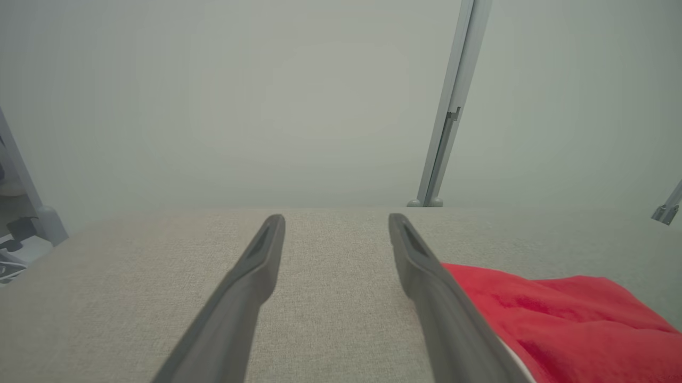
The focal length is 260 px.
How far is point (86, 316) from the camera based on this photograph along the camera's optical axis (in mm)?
218

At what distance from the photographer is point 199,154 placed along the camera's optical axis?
1.998 feet

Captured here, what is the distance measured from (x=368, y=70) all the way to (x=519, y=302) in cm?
53.9

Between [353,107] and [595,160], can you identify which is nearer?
[353,107]

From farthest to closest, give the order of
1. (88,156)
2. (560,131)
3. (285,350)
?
(560,131)
(88,156)
(285,350)

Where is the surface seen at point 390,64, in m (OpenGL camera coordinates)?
(0.111, 0.319, -0.587)

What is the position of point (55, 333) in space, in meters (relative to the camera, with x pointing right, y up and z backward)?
(-0.239, -0.108, -0.202)

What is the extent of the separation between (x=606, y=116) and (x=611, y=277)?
2.326 ft

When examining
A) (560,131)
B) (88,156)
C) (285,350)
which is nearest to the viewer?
(285,350)

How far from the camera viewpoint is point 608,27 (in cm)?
60.8

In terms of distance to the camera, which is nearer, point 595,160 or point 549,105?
point 549,105

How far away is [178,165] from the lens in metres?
0.61

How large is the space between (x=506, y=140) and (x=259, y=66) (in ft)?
2.21

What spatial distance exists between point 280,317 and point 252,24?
21.84 inches

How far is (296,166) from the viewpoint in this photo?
66.4 cm

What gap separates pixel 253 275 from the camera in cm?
7.3

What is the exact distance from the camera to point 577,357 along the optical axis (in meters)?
0.17

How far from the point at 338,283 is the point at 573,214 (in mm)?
493

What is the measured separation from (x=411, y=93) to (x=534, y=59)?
0.33 m

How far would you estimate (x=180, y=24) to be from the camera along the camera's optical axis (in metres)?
0.49

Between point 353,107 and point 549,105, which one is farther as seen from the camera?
point 549,105

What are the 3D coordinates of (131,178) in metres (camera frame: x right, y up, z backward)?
(-0.500, 0.061, -0.607)

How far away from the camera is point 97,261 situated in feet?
0.94
